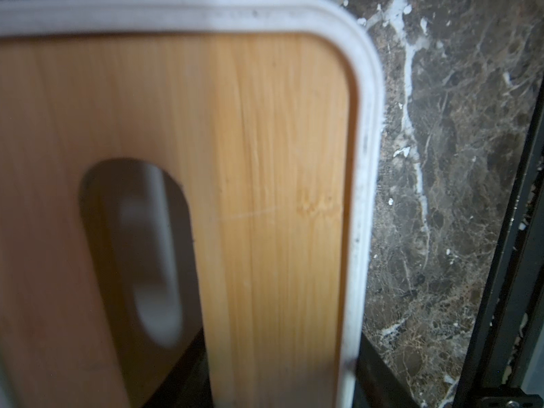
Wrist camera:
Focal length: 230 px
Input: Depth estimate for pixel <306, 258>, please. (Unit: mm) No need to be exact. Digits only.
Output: 64
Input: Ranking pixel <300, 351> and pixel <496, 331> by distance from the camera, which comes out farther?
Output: pixel <496, 331>
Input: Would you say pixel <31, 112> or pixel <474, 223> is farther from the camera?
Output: pixel <474, 223>
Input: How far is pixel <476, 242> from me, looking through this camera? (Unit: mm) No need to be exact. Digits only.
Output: 198
